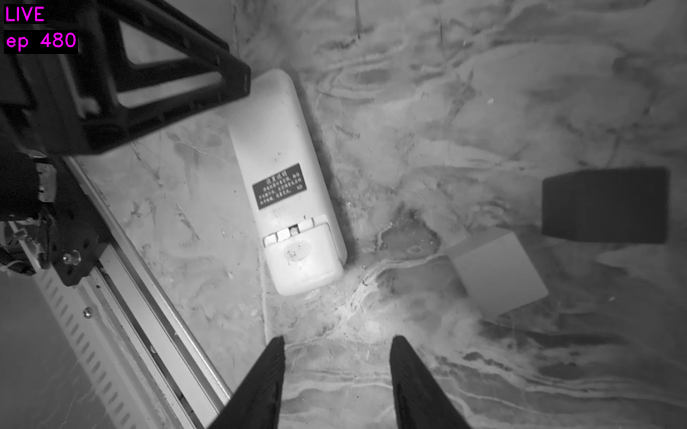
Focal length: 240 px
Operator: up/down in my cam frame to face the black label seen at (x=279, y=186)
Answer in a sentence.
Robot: As shown by the wrist cam, the gripper reaches the black label seen at (x=279, y=186) in aim by moving up.
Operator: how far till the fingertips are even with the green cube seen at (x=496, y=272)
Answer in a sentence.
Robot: Measured along the approach axis, the fingertips are short of the green cube seen at (x=496, y=272) by 2.6 cm.
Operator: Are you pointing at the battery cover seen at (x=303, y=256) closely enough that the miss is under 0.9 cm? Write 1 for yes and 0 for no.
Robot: 0
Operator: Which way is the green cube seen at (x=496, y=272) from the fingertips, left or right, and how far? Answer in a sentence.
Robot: The arm's lateral step to align the jaws with the green cube seen at (x=496, y=272) is 7.6 cm right.
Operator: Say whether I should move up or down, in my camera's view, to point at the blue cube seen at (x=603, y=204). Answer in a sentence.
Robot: The gripper, to aim squarely at the blue cube seen at (x=603, y=204), must move in the image up.
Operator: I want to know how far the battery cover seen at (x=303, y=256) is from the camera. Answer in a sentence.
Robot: Looking through the camera, the battery cover seen at (x=303, y=256) is about 15.2 cm away.
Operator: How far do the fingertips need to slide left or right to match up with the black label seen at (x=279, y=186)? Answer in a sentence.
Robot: Lining my fingers up with the black label seen at (x=279, y=186) takes a sideways move of 3.6 cm left.
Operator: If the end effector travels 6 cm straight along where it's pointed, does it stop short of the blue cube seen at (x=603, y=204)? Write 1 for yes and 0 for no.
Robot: 0
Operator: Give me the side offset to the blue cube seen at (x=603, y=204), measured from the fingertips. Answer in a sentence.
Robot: Taken left-right from the claw, the blue cube seen at (x=603, y=204) is located 11.3 cm right.
